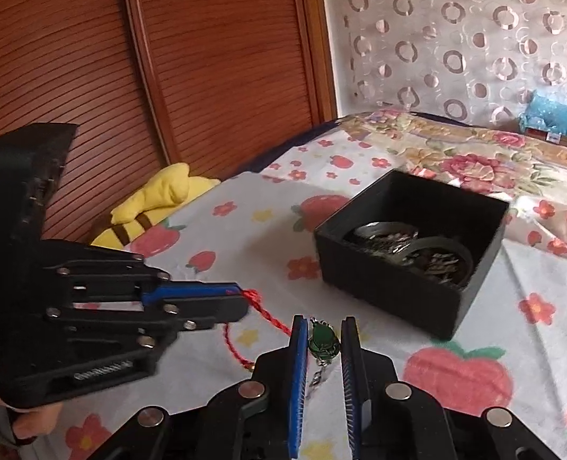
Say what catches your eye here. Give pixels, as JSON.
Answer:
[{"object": "green-stoned chain", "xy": [323, 341]}, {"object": "louvred wardrobe", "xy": [62, 23]}]

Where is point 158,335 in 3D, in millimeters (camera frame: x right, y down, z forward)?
(-59, 48, 138)

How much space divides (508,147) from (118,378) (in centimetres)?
130.3

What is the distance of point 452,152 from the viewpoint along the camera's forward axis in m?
1.037

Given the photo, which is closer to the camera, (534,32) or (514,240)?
(514,240)

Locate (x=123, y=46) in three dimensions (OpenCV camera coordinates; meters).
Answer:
(-0.453, -0.499, 0.712)

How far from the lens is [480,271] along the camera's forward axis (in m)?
0.195

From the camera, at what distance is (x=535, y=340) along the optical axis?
0.583 ft

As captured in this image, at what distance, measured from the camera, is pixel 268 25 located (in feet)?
3.333

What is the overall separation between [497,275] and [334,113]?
7.458ft

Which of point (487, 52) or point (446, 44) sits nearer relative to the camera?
point (487, 52)

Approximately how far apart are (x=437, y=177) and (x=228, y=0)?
2.870 ft

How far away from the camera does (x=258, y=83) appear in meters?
1.078

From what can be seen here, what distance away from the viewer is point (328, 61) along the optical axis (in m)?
2.078

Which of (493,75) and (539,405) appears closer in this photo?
(539,405)

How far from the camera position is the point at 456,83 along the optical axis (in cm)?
162.7

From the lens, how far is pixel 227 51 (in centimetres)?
93.8

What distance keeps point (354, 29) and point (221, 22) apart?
136.1 cm
